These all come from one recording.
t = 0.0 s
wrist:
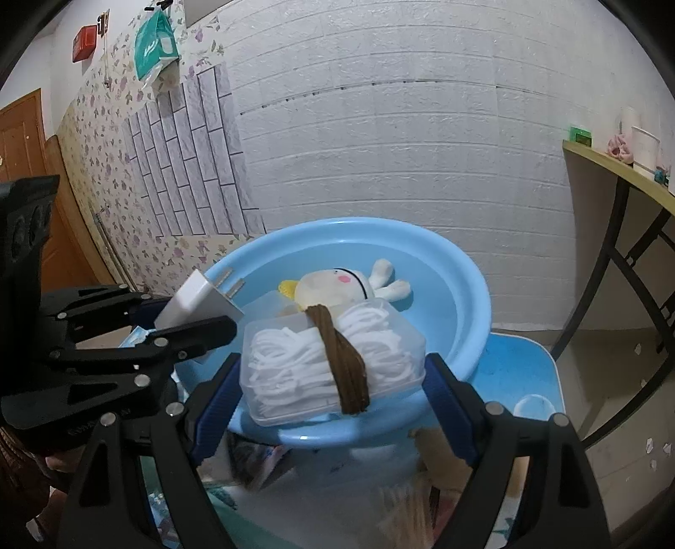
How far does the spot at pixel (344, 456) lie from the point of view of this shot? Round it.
That's 17 centimetres.
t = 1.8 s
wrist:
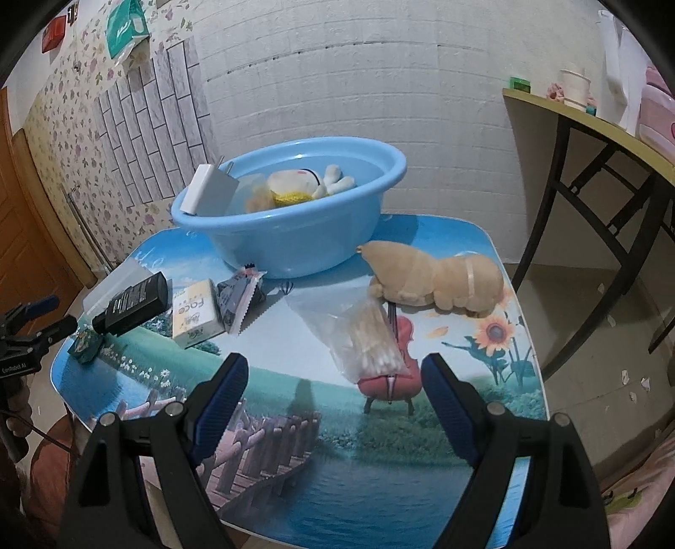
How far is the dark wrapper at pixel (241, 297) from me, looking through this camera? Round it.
Its depth is about 21 centimetres.
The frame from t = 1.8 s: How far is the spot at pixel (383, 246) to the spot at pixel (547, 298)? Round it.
My estimate is 105 centimetres.
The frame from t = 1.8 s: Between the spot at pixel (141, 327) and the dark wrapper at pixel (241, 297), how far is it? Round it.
About 15 centimetres, straight-line.
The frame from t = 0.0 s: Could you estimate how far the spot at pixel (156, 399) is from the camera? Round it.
Somewhere near 8 centimetres.
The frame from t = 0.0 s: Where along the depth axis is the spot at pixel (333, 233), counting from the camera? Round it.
It's 30 centimetres away.
